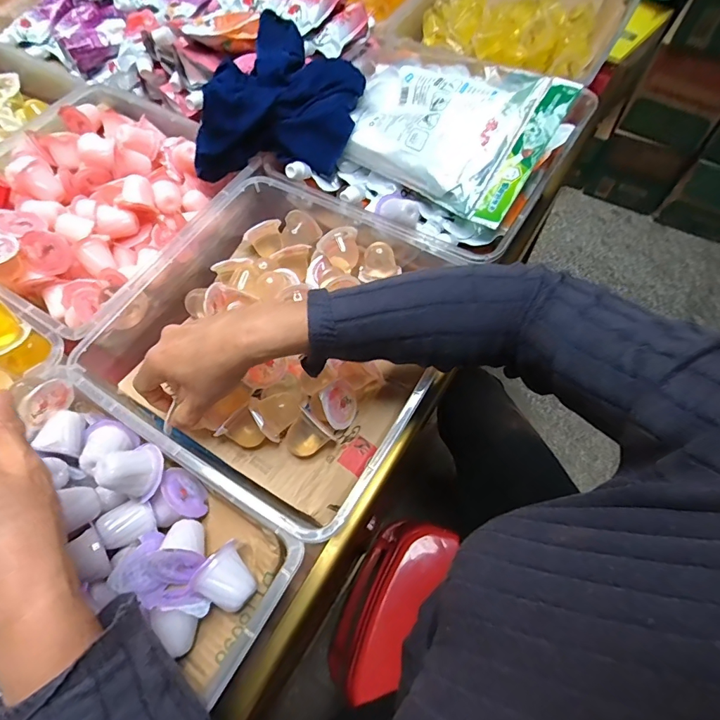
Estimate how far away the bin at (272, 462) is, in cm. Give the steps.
Opposite edges: (367, 213), (193, 471)
Actual span ~ 32.5 cm
Span in pixels = sqrt((367 - 193)**2 + (471 - 213)**2) = 311 px
Focal length ~ 440 px
Depth = focal length * actual span / span in pixels = 440 * 32.5 / 311 = 46.0 cm
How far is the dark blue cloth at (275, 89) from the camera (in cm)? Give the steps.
Opposite edges: (198, 176), (364, 76)
Actual span ~ 23.0 cm
Span in pixels = sqrt((364 - 198)**2 + (176 - 76)**2) = 194 px
Depth = focal length * actual span / span in pixels = 440 * 23.0 / 194 = 52.2 cm
